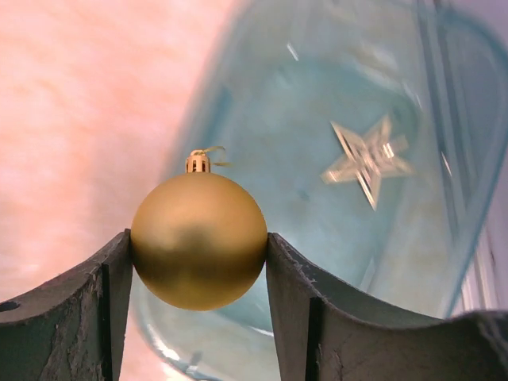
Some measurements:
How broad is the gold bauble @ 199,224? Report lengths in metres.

0.055

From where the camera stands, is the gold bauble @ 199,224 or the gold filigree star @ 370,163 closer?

gold bauble

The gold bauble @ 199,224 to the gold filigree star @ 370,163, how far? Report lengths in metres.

0.300

